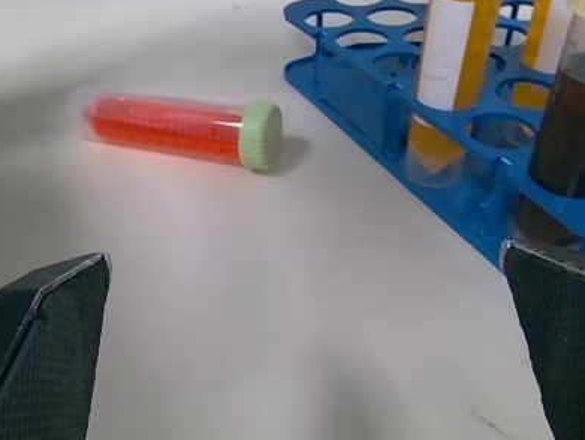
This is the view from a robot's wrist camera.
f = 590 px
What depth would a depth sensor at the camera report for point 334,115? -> About 32.7 centimeters.
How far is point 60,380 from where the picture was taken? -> Its depth is about 7.3 centimeters.
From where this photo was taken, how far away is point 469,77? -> Around 25.7 centimeters.
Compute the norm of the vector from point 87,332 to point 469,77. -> Close to 21.5 centimeters.
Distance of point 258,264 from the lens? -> Looks like 24.3 centimeters.
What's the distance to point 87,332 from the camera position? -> Roughly 8.6 centimeters from the viewpoint.
